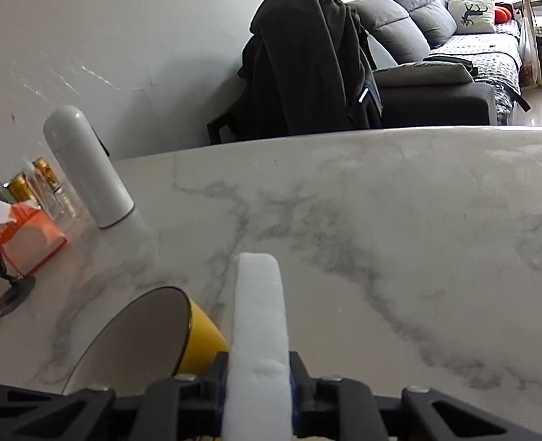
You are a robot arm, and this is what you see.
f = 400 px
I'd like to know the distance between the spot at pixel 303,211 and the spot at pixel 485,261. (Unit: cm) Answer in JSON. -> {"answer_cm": 18.6}
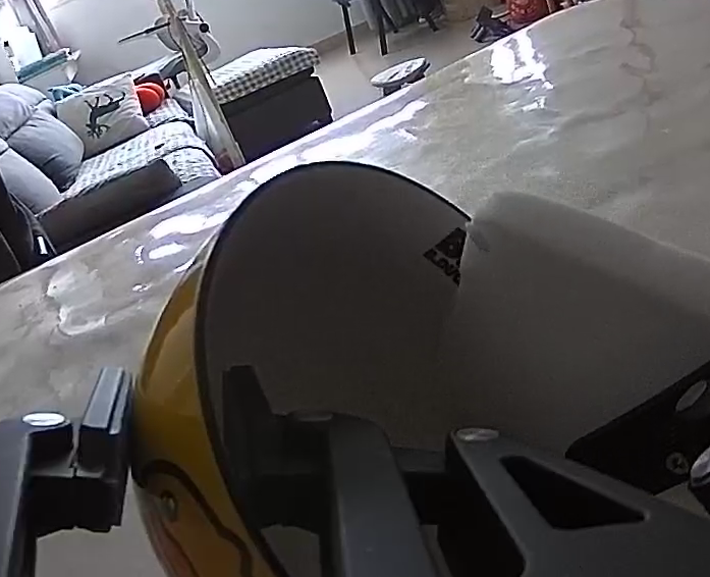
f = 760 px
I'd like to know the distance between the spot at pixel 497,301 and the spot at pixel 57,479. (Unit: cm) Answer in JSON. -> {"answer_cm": 9.5}
